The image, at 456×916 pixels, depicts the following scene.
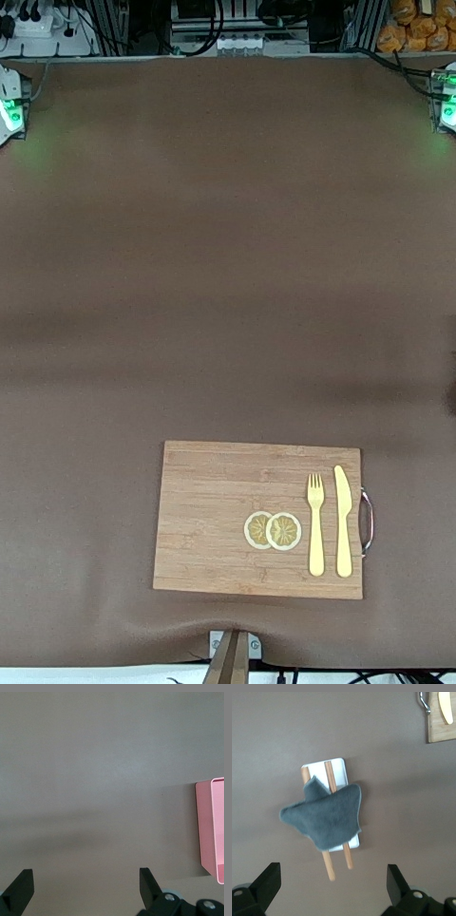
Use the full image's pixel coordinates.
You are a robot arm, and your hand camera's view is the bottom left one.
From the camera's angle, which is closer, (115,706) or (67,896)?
(115,706)

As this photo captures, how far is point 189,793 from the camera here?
63.9 centimetres

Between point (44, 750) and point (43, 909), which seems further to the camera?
point (43, 909)

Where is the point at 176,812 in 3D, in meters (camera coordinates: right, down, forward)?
(0.221, 0.028, 0.641)

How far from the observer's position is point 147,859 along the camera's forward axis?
0.647 meters

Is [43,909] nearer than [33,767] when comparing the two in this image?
No

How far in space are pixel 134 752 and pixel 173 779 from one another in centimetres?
15.9

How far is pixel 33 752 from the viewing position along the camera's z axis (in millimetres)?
586

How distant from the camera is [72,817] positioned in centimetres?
61.4

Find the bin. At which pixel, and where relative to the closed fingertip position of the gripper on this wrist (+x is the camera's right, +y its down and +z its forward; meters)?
(223, 826), offset (0.411, 0.020, 0.491)

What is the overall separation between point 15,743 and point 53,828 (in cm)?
31.2

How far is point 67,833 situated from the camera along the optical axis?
0.617m

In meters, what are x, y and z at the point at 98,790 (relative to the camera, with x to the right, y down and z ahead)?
(-0.046, -0.047, 0.613)

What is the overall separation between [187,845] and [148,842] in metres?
0.139

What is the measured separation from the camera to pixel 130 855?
64.1 cm

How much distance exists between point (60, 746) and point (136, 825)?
370 millimetres

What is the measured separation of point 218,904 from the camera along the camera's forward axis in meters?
0.098

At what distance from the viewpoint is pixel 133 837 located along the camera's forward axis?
63.7cm
